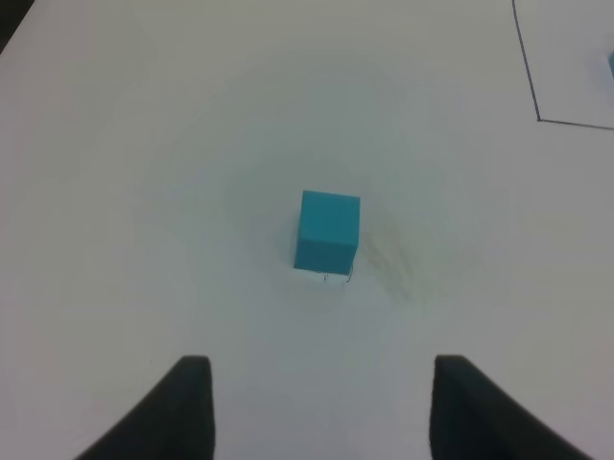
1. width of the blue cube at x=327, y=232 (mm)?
Approximately 38 millimeters
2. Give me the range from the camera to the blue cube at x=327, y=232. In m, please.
Approximately 0.364 meters
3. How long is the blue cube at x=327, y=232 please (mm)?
Approximately 58 millimeters
